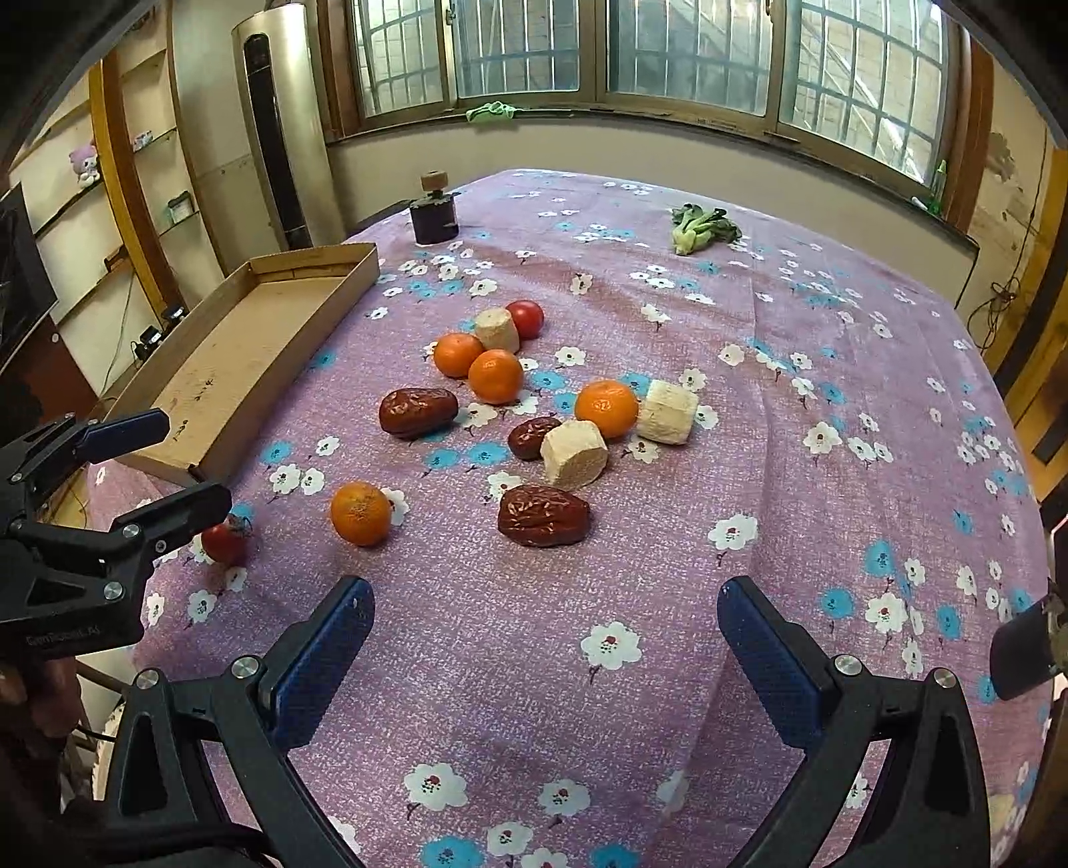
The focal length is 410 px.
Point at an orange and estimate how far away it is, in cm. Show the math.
Pixel: (606, 402)
Edge pixels: (582, 388), (633, 423)
Size in the image = sqrt((633 - 582)**2 + (423 - 388)**2) = 62 px
True size ~ 3.5 cm
Depth = focal length * true size / size in the image = 410 * 3.5 / 62 = 23.1 cm
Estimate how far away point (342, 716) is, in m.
0.141
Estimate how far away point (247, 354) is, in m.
0.309
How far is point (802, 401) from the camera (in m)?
0.243
